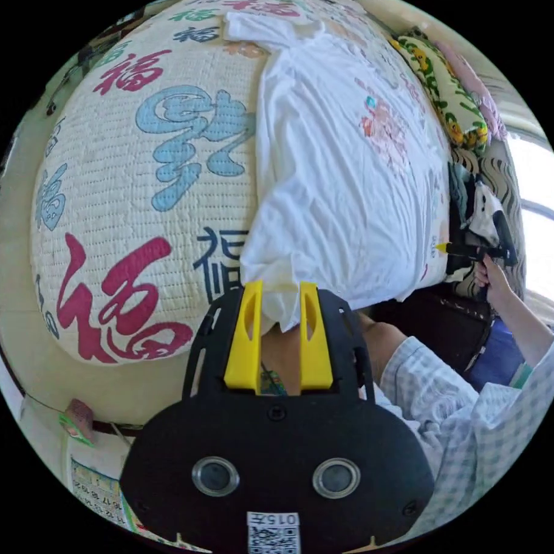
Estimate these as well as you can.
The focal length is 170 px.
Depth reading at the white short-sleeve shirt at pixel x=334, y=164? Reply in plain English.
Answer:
Depth: 20.6 cm.
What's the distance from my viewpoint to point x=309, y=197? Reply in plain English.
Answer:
Somewhere near 19.8 cm.
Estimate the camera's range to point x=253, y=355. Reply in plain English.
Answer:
That's 7.0 cm.
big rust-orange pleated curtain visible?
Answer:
no
